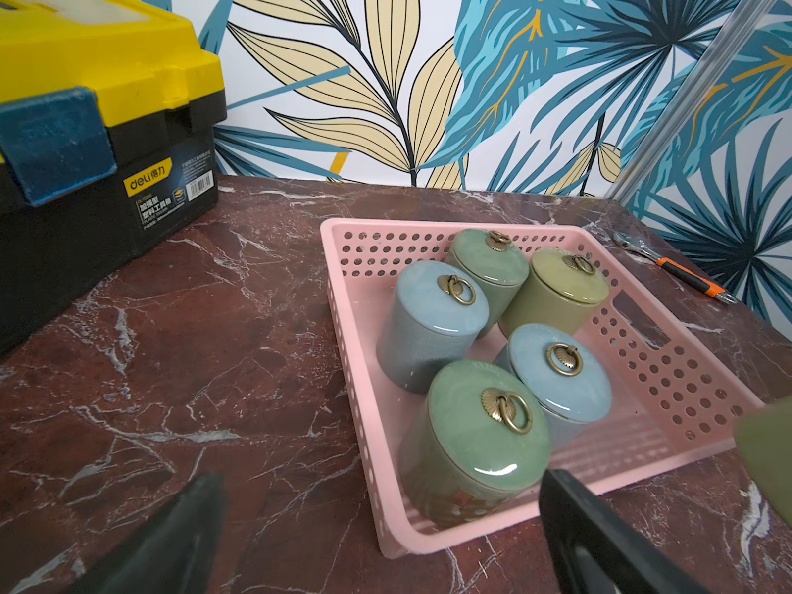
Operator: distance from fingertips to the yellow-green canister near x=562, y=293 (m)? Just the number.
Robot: 0.286
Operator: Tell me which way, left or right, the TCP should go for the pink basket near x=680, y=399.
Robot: right
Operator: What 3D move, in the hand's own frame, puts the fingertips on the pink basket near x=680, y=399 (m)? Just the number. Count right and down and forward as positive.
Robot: 0.294, 0.144, 0.186
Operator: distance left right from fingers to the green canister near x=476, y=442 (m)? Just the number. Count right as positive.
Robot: 0.054
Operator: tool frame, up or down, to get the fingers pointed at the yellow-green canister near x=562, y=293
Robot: down
